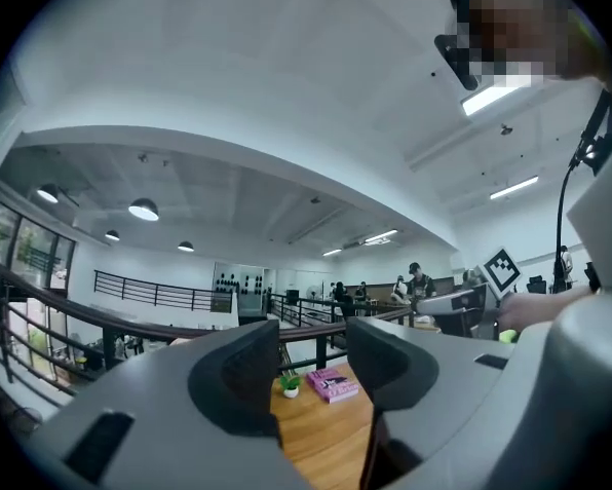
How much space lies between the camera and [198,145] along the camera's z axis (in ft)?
2.782

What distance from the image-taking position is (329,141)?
140.1 cm

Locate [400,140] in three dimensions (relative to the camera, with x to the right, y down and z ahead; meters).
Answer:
(1.622, -1.804, 2.103)

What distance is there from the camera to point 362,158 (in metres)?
1.632

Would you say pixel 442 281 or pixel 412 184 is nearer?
pixel 412 184

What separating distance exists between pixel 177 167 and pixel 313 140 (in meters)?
3.213

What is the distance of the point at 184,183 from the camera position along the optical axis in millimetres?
3095

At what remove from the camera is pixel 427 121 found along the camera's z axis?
1.647 metres

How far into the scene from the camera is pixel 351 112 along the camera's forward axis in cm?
179.9

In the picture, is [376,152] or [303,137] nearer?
[303,137]

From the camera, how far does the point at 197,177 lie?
9.776ft

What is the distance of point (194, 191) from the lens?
136.43 inches

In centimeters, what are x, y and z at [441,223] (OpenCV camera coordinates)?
(296.0, -47.2, 273.9)

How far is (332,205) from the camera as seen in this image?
4.133 m

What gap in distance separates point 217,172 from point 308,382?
12.315 feet

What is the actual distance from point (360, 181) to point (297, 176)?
2.229ft

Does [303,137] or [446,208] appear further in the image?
[446,208]

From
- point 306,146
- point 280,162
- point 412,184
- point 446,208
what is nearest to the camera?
point 280,162

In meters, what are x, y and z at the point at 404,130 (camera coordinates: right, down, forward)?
(1.589, -1.864, 1.924)

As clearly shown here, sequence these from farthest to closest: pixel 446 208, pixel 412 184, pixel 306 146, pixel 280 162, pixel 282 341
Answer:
pixel 446 208, pixel 412 184, pixel 306 146, pixel 280 162, pixel 282 341

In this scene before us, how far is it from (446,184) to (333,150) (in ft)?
10.932

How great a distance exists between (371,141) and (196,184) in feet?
12.679

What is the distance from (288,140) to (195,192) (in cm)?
369.1
